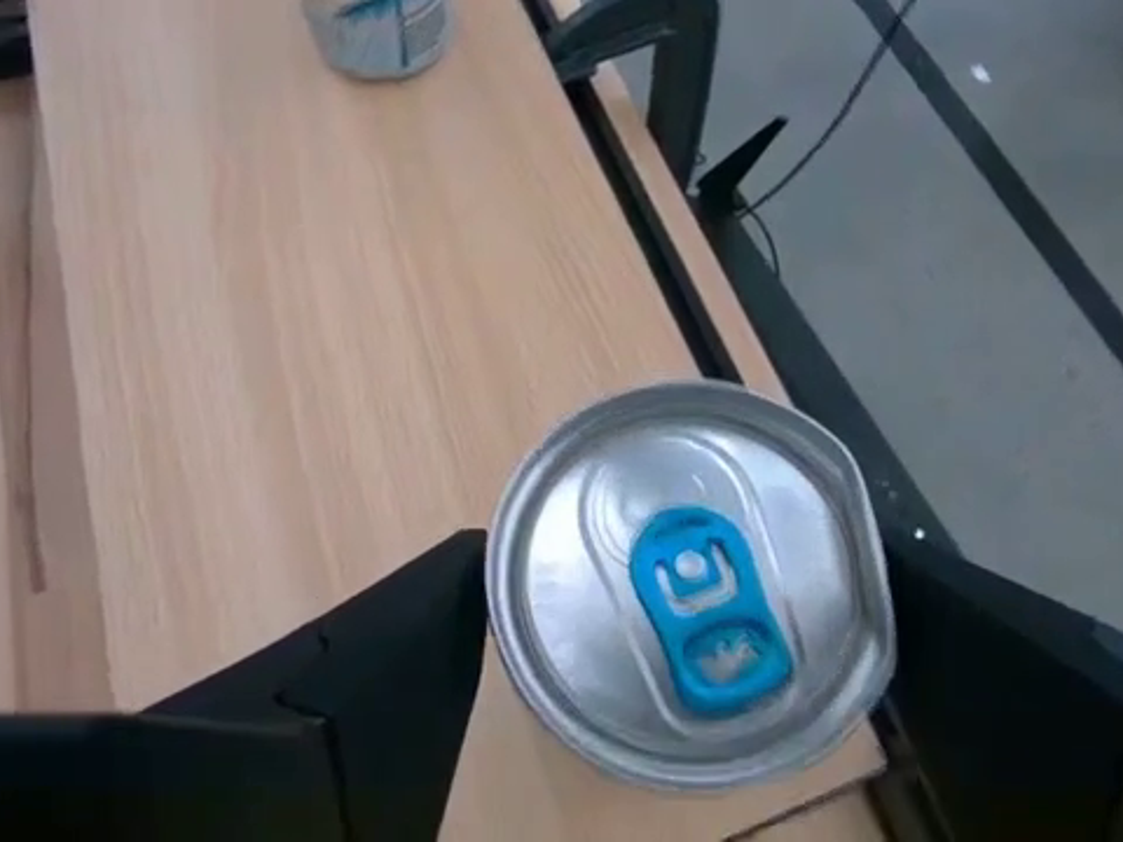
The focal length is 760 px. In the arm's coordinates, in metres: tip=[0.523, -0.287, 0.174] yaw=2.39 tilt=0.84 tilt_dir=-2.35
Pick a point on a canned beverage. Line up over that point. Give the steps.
Canned beverage: at (686, 611)
Going straight down, the gripper lands at: (689, 555)
Error right in the picture: about -0.003 m
Error up in the picture: about -0.012 m
Picture right, in the arm's axes = (cos(yaw), sin(yaw)) = (cos(2.39), sin(2.39)) = (-0.731, 0.683)
Picture up, in the arm's axes = (-sin(yaw), cos(yaw)) = (-0.683, -0.731)
Move = error right * picture right + error up * picture up = -0.003 * (-0.731, 0.683) + (-0.012) * (-0.683, -0.731) = (0.010, 0.007) m
New position = tip + move = (0.523, -0.287) + (0.010, 0.007) = (0.533, -0.280) m
Distance to move = sqrt(0.010^2 + 0.007^2) = 0.012 m
Lined up already (within 0.02 m)? 0.012 < 0.02, so yes
